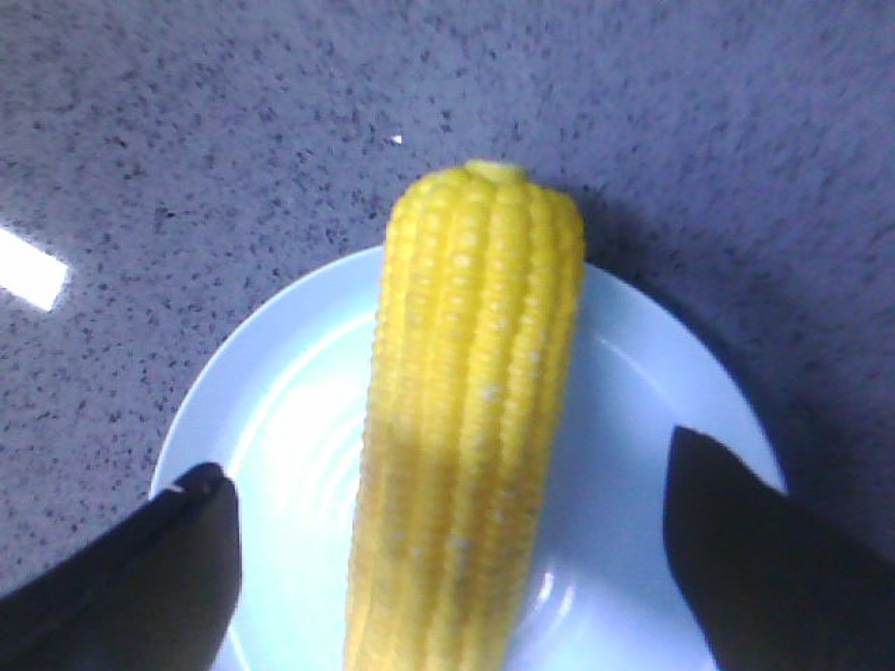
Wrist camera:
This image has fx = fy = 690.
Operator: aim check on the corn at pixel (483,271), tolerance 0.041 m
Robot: yes
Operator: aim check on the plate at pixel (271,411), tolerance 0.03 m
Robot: no
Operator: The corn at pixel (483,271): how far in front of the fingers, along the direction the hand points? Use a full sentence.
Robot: The fingertips would come level with the corn at pixel (483,271) after a forward move of 4.3 cm.
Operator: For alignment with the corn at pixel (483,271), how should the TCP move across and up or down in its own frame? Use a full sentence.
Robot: The alignment correction needed for the corn at pixel (483,271) in the end effector's frame is 0.5 cm right and 2.9 cm up.
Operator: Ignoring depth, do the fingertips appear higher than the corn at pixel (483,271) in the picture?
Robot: No.
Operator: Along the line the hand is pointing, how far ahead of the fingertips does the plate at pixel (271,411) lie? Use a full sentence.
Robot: Projected onto the approach axis, the distance from the fingertips to the plate at pixel (271,411) comes to 9.6 cm.
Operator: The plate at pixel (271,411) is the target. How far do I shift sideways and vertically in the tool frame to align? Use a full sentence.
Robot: To center the plate at pixel (271,411) on the tool axis, the gripper moves 5.8 cm left and 3.3 cm down.
